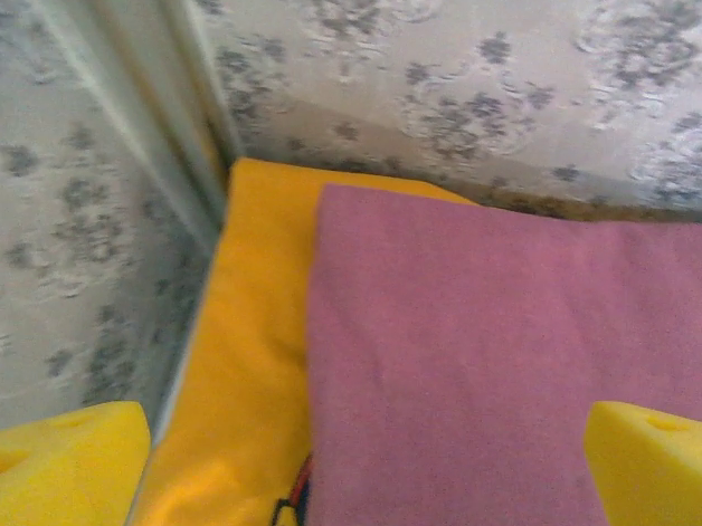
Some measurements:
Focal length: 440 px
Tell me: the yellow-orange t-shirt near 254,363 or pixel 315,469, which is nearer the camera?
pixel 315,469
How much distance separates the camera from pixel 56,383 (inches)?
7.2
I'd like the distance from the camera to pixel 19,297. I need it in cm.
15.5
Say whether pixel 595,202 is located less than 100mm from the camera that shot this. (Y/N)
N
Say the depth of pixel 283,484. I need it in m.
0.184
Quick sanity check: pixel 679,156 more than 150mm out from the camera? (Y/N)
Y
